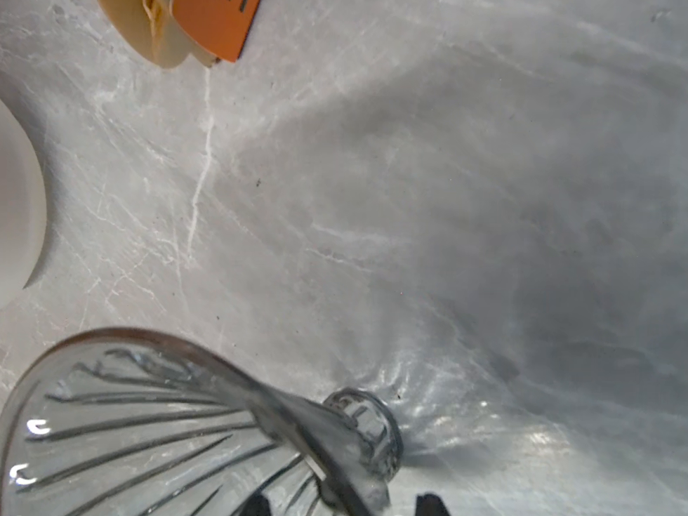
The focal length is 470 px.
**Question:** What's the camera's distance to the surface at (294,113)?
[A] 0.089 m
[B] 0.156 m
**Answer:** [B]

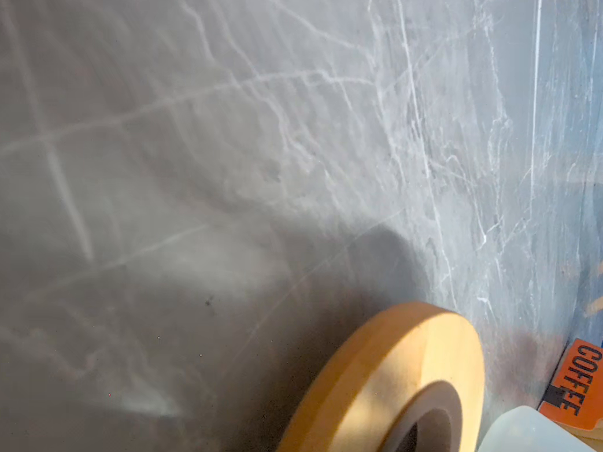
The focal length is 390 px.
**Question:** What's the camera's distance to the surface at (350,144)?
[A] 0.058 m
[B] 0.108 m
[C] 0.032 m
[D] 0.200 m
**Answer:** [B]

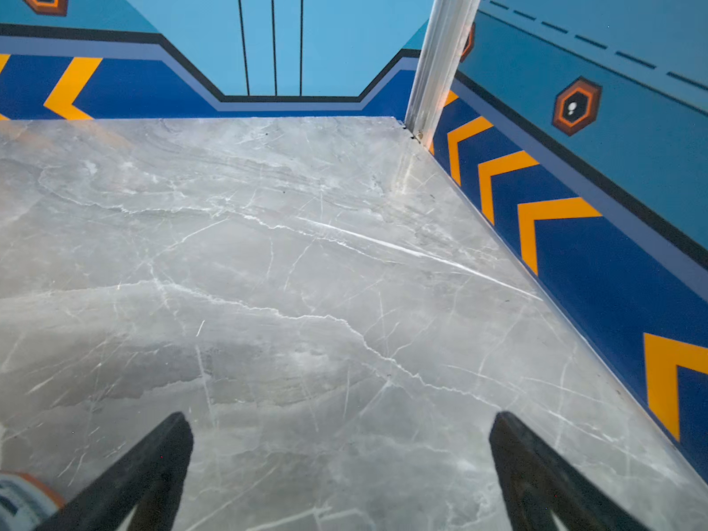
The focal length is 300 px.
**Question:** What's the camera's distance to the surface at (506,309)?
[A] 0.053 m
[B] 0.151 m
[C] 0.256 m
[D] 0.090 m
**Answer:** [C]

